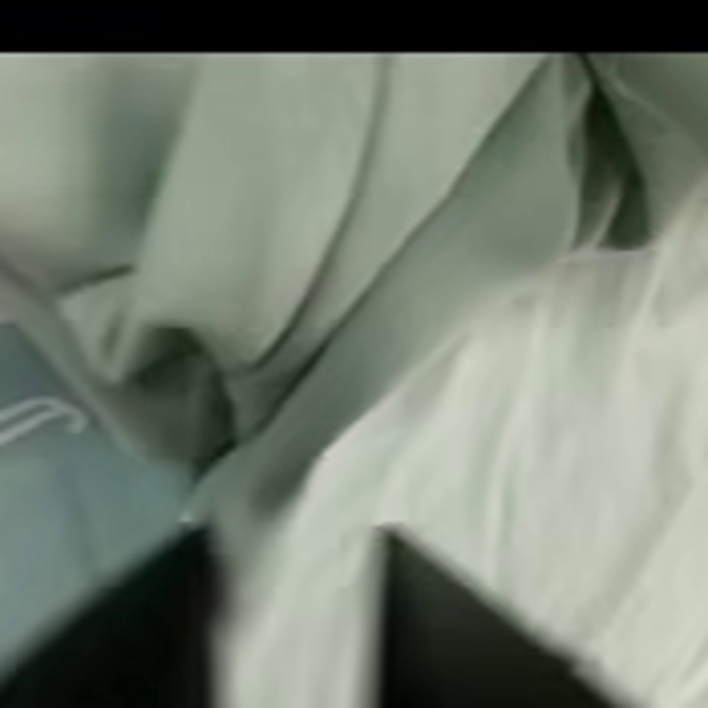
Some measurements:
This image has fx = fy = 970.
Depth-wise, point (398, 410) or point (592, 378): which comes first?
Point (398, 410)
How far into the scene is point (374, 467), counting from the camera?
0.227 m
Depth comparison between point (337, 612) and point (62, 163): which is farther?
Point (337, 612)
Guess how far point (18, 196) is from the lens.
0.145 m
